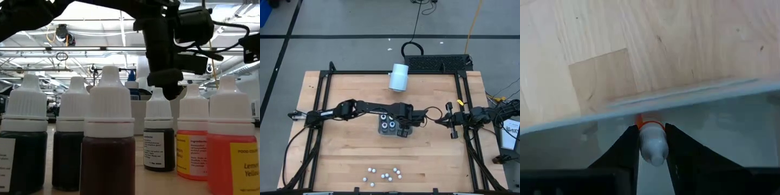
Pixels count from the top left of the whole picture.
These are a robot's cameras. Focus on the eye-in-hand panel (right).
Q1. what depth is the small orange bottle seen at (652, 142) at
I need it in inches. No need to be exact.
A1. 3 inches

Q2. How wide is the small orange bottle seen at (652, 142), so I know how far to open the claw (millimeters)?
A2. 14 millimeters

